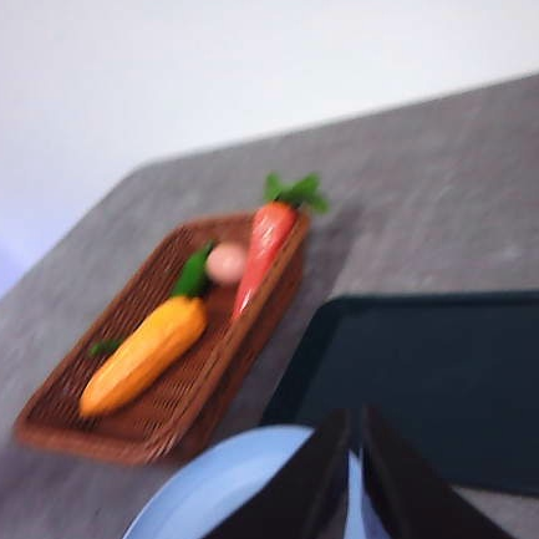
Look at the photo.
Estimate the gripper-frame move that brings the fingertips to the light blue plate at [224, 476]. -> The fingertips need to go 9.3 cm left, 20.5 cm down and 22.8 cm forward.
Can you tell me the distance from the gripper's fingers to the tray at [172, 420]? -> 31.5 cm away.
